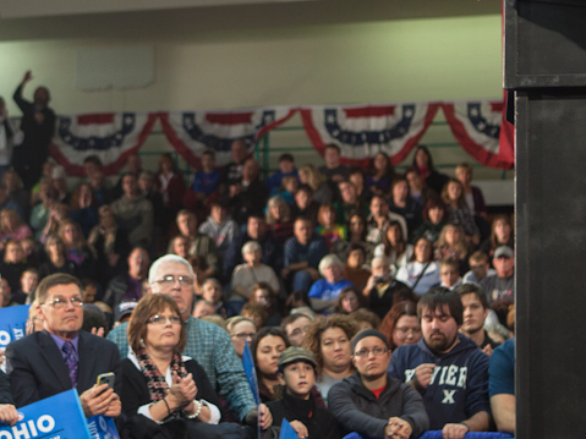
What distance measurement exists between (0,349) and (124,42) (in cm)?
1194

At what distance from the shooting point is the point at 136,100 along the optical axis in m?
18.0

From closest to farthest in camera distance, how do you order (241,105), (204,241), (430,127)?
1. (204,241)
2. (430,127)
3. (241,105)

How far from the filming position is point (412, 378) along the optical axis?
6.61 m

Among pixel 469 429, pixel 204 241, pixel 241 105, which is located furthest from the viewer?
pixel 241 105

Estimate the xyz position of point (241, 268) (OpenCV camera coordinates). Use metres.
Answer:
(-0.47, 0.44, 11.63)

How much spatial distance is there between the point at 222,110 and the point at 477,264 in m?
7.44

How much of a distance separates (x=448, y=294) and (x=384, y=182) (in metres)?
6.10

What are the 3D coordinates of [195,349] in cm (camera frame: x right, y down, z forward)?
(-48, 63, 627)

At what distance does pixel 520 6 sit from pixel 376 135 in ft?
40.8

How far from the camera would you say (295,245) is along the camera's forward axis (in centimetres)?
1197

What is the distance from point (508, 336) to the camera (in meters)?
7.92

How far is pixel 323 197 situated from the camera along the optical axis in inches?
507

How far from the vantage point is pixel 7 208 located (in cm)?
1331

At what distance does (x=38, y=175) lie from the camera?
15.2m

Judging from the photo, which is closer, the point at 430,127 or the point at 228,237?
the point at 228,237

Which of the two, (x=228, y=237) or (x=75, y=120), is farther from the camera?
(x=75, y=120)

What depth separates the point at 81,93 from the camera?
18.1 m

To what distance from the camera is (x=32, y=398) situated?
18.4ft

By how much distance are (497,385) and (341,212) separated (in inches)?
265

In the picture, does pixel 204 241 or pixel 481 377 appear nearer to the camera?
pixel 481 377

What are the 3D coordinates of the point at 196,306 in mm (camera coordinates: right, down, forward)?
(-733, 654, 9758)

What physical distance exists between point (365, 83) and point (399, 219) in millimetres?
5839
